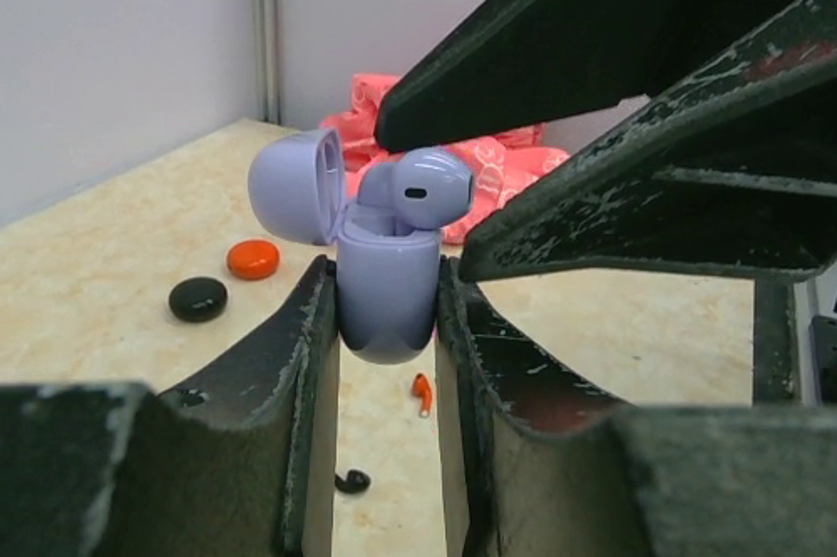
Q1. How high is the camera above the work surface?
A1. 34.5 cm

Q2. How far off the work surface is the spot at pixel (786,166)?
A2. 30.1 cm

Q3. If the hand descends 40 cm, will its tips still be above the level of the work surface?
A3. no

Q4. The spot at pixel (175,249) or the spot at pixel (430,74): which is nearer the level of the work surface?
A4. the spot at pixel (175,249)

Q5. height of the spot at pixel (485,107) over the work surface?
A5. 30.1 cm

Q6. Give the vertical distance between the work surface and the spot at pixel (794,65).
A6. 32.2 cm

